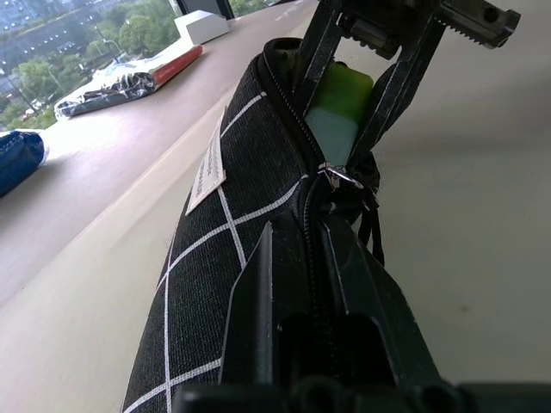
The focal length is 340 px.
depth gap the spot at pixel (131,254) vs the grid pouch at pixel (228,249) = 0.074 m.
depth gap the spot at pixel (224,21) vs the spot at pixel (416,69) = 0.439 m.
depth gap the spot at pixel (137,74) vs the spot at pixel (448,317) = 0.321 m.
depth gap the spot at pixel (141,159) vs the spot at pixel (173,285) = 0.176 m.
